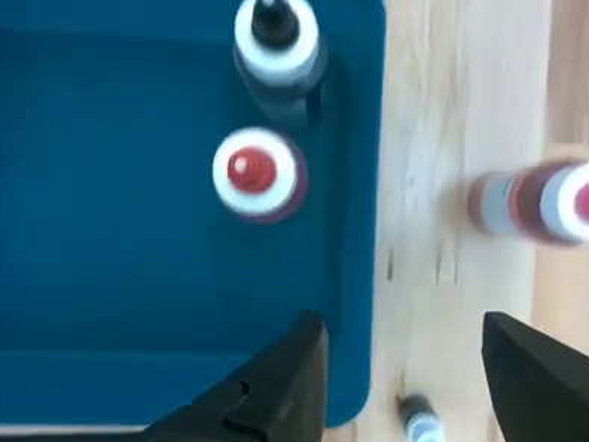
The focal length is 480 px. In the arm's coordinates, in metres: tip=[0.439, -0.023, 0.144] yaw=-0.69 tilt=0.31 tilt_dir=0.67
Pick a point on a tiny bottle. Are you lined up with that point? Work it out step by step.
Tiny bottle: pixel (421, 427)
Going straight down, the gripper lands at: (372, 279)
Gap right in the picture ≈ 0.029 m
Gap up in the picture ≈ -0.079 m
Picture right, in the arm's axes = (cos(yaw), sin(yaw)) = (cos(-0.69), sin(-0.69)) = (0.771, -0.637)
Picture up, in the arm's axes = (-sin(yaw), cos(yaw)) = (0.637, 0.771)
Move = gap right * picture right + gap up * picture up = 0.029 * (0.771, -0.637) + (-0.079) * (0.637, 0.771) = (-0.028, -0.079) m
New position = tip + move = (0.439, -0.023) + (-0.028, -0.079) = (0.411, -0.102) m
Length of the move = sqrt((-0.028)^2 + (-0.079)^2) = 0.084 m
Lined up (within 0.02 m)? 0.084 >= 0.02, so no
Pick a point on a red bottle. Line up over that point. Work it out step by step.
Red bottle: pixel (559, 204)
Going straight down, the gripper lands at: (372, 279)
Gap right in the picture ≈ 0.065 m
Gap up in the picture ≈ 0.030 m
Picture right, in the arm's axes = (cos(yaw), sin(yaw)) = (cos(-0.69), sin(-0.69)) = (0.771, -0.637)
Picture up, in the arm's axes = (-sin(yaw), cos(yaw)) = (0.637, 0.771)
Move = gap right * picture right + gap up * picture up = 0.065 * (0.771, -0.637) + 0.030 * (0.637, 0.771) = (0.069, -0.018) m
New position = tip + move = (0.439, -0.023) + (0.069, -0.018) = (0.508, -0.041) m
Length of the move = sqrt(0.069^2 + (-0.018)^2) = 0.071 m
Lined up to begin with (within 0.02 m)? 0.071 >= 0.02, so no
